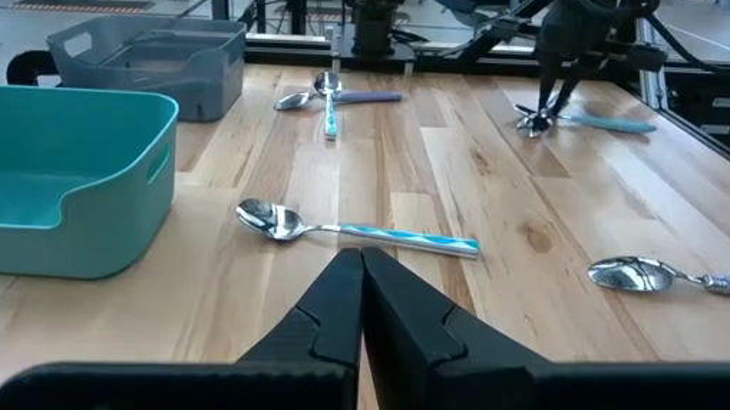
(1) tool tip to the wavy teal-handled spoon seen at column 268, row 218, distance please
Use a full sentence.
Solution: Distance from the claw tips to the wavy teal-handled spoon seen at column 268, row 218 is estimated at 9.3 in.
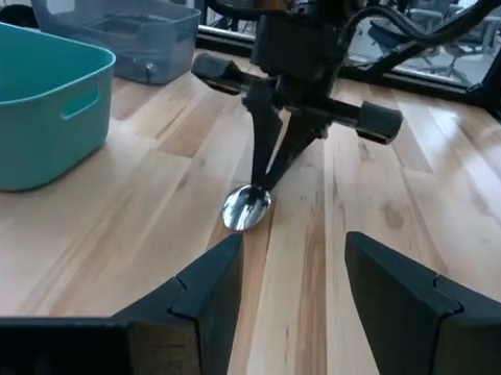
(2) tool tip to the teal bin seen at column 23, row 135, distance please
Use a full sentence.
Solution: Distance from the claw tips to the teal bin seen at column 23, row 135 is estimated at 8.6 in.
